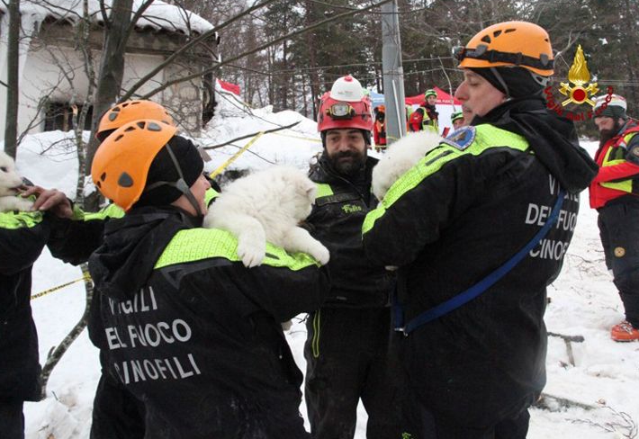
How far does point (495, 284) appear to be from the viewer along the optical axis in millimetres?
1820

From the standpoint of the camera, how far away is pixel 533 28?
1.94 meters

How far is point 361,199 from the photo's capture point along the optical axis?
2.74 m

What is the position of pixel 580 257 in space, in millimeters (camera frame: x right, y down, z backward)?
(4757, 696, -8250)

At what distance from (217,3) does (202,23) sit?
383cm

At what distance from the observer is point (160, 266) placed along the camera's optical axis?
1.50 m

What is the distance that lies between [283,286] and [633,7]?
37.6 meters

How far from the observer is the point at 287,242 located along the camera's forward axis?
6.17ft

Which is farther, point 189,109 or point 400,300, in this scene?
point 189,109

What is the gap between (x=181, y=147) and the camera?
1734mm

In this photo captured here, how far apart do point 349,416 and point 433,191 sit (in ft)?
5.16

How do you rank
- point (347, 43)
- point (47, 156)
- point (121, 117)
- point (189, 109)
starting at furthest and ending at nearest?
point (347, 43) > point (47, 156) > point (189, 109) > point (121, 117)

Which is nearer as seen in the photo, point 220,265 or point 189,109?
point 220,265

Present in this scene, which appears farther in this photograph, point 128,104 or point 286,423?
point 128,104

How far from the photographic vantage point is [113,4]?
3.57 metres

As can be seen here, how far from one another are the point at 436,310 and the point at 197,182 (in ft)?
3.65

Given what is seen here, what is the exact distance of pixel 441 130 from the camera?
1567cm

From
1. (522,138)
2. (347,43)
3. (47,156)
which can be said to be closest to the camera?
(522,138)

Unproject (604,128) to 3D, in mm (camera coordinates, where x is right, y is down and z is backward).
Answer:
(3430, -1100, -5456)

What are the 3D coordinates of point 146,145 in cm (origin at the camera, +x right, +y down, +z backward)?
(-63, -27, -164)

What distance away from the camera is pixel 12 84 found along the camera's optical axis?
3842mm

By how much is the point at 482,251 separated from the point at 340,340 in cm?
114

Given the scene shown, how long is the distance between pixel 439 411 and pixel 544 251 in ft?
2.63
